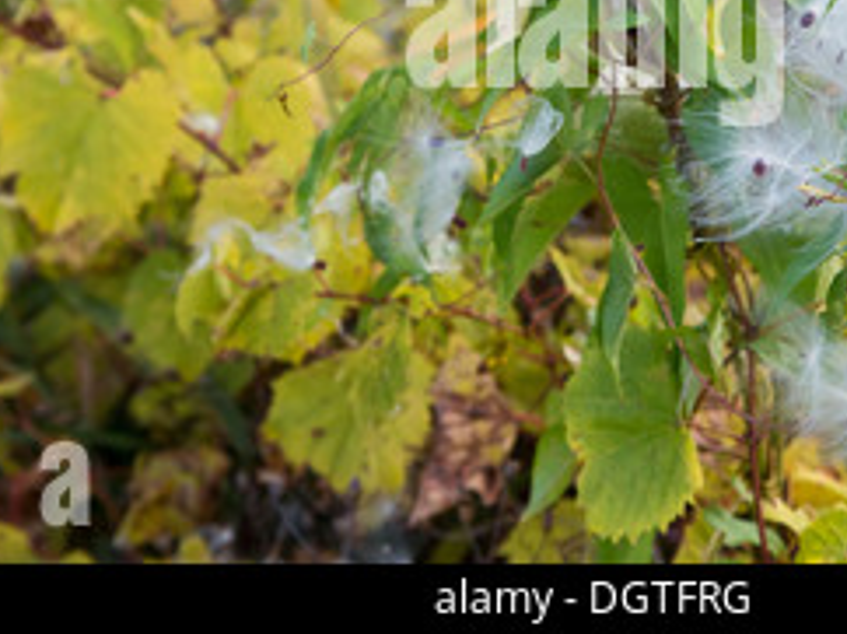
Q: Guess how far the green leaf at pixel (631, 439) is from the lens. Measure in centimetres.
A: Approx. 112.1 centimetres.
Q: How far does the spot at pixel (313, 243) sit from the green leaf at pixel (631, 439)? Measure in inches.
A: Approx. 8.7 inches.
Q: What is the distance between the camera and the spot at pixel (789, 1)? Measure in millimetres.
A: Approx. 1028 millimetres.
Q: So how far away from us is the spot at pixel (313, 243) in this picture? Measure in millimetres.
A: Approx. 1256 millimetres.
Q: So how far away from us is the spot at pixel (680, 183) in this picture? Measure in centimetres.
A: Approx. 106.4 centimetres.
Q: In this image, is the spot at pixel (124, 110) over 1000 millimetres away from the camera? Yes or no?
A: Yes.
